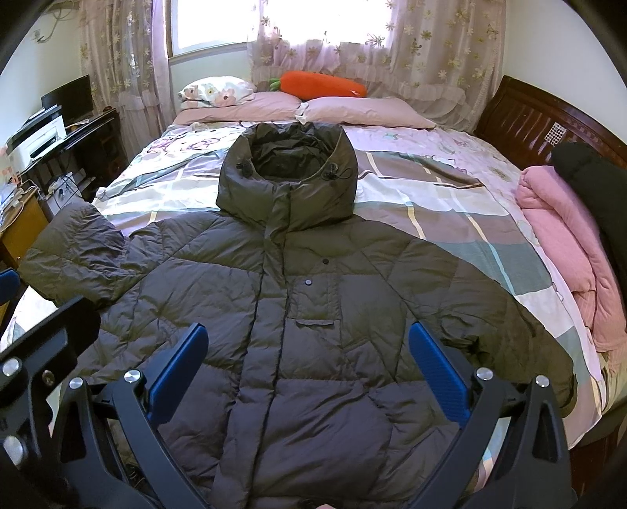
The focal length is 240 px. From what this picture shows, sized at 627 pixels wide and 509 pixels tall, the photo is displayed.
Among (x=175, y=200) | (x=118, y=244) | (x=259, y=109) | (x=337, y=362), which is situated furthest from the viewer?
(x=259, y=109)

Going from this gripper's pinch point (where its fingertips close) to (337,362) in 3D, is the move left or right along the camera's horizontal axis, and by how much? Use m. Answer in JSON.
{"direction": "right", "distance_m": 0.034}

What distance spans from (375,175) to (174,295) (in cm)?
59.4

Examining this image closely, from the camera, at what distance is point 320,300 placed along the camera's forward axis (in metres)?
0.357

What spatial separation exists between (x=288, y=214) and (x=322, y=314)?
19.0cm

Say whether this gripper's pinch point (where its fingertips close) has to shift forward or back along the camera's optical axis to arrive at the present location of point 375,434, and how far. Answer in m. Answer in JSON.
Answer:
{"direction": "forward", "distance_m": 0.066}

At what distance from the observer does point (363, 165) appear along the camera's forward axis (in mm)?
693

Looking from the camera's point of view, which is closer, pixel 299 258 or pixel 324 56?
pixel 299 258

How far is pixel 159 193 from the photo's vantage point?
1.841ft

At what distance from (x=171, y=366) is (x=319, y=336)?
25.9cm

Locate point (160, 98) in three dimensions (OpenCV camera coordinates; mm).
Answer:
(-1028, -1076, 1146)

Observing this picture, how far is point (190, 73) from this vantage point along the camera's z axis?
110.8cm

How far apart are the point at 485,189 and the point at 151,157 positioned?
4.237 ft

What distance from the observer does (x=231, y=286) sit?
362 millimetres

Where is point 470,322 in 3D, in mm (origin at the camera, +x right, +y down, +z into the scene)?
(226, 96, 276)

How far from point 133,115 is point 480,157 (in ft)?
6.918

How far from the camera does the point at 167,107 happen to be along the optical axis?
1222 mm

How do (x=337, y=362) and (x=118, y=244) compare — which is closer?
(x=337, y=362)

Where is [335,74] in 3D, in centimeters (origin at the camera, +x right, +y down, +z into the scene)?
(15.4, -109.6, 116.1)

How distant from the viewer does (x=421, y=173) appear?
697mm

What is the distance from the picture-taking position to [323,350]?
11.78 inches

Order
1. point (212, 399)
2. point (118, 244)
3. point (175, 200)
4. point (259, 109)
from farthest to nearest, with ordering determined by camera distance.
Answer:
point (259, 109), point (175, 200), point (118, 244), point (212, 399)

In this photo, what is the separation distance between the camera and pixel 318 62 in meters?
1.102

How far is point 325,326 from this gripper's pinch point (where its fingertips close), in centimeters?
20.9

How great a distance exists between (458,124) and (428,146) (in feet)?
2.425

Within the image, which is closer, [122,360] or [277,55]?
[122,360]

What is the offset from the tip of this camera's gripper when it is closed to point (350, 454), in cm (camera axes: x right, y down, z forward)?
(3.8, 16.2, 4.6)
